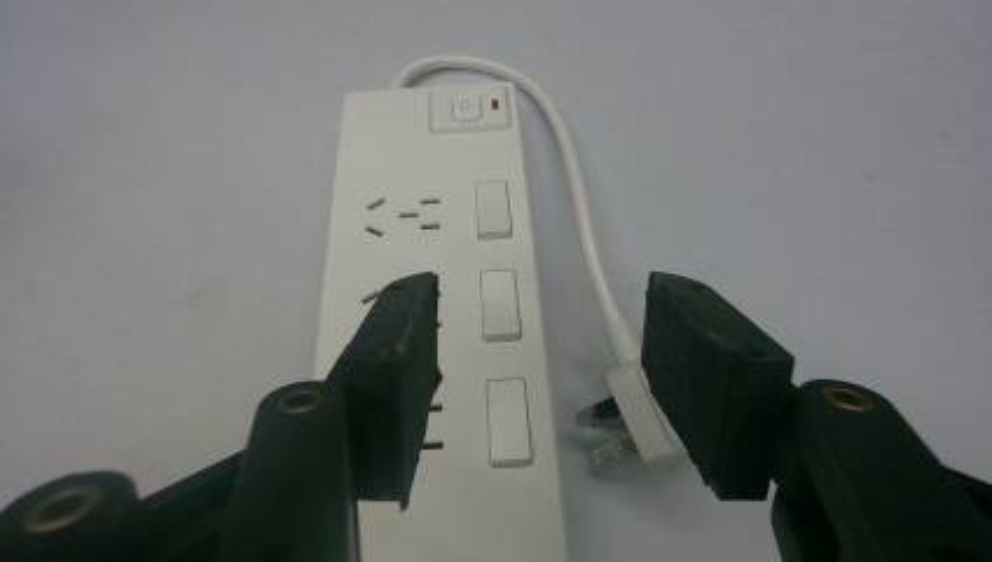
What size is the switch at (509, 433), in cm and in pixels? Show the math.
Actual span ~ 2.9 cm
Edges: (507, 379), (511, 466)
Span in pixels = sqrt((511 - 507)**2 + (466 - 379)**2) = 87 px
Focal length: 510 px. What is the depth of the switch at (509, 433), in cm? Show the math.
Depth = focal length * actual span / span in pixels = 510 * 2.9 / 87 = 17.0 cm
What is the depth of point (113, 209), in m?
0.249
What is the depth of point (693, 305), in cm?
8.6
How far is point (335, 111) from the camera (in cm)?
27.4
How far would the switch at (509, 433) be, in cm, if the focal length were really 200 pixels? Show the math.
Depth = focal length * actual span / span in pixels = 200 * 2.9 / 87 = 6.7 cm
